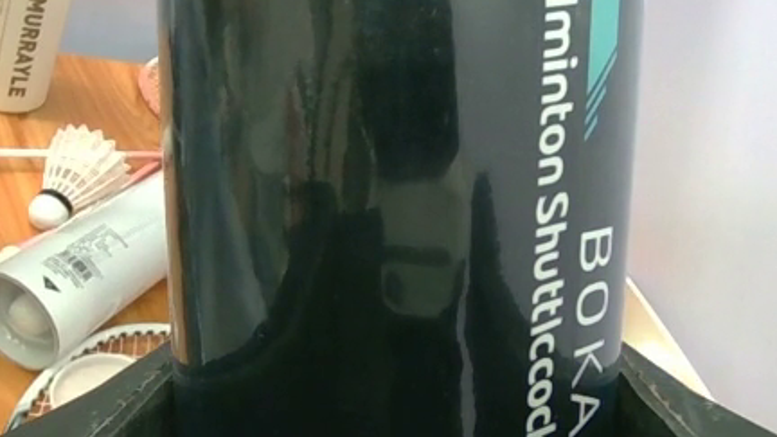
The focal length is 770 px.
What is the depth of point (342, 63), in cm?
8.0
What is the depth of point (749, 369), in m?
0.674
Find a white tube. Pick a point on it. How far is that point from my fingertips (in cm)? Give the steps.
Where the fingertips would meet: at (364, 354), depth: about 14.9 cm
White tube: at (71, 281), depth: about 45.0 cm
Ahead = object depth - fingertip depth = 45.0 - 14.9 = 30.1 cm
Right of the fingertips: about -18.3 cm
Down from the fingertips: about -0.5 cm
Straight-line distance = sqrt(ahead^2 + right^2 + down^2) = sqrt(30.1^2 + (-18.3)^2 + (-0.5)^2) = 35.2 cm
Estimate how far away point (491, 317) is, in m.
0.088
